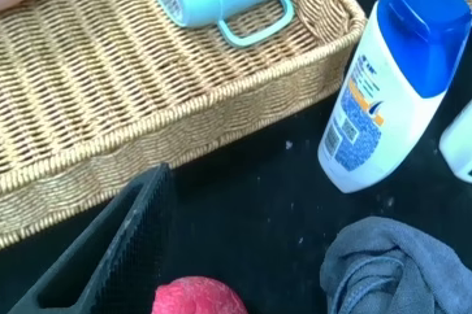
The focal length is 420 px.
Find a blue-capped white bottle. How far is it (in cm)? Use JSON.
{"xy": [410, 49], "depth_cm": 19.5}
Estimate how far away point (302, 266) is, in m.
0.293
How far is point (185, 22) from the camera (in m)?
0.326
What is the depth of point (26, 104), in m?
0.301
